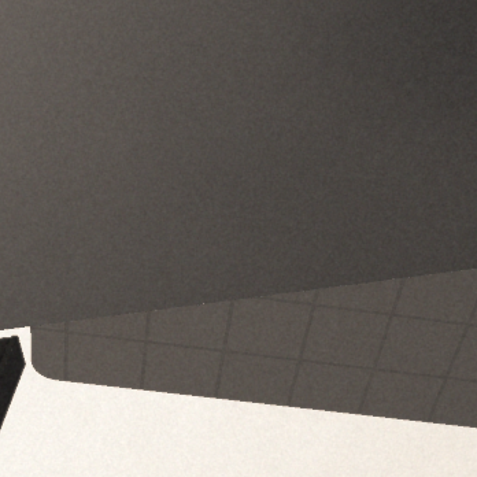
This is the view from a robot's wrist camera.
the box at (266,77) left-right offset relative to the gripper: Left by 0.9 centimetres.
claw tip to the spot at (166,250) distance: 10.2 centimetres.
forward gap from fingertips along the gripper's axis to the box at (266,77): 8.2 centimetres.
